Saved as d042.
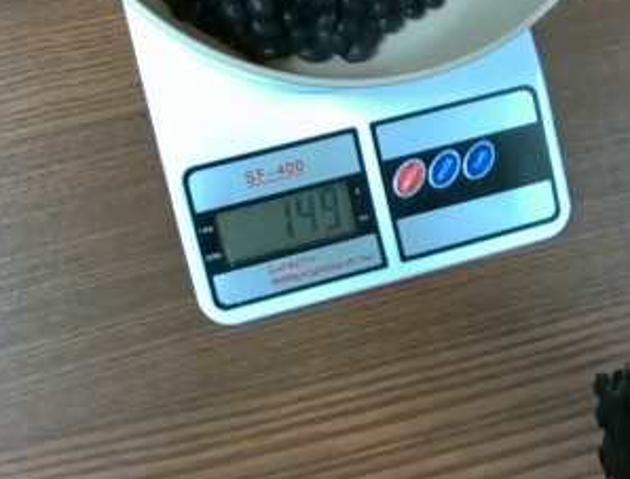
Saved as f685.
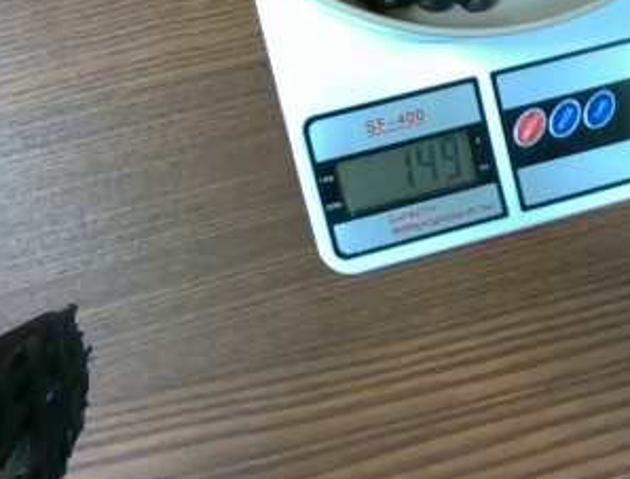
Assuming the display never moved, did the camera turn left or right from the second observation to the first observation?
right
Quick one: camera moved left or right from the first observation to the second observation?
left
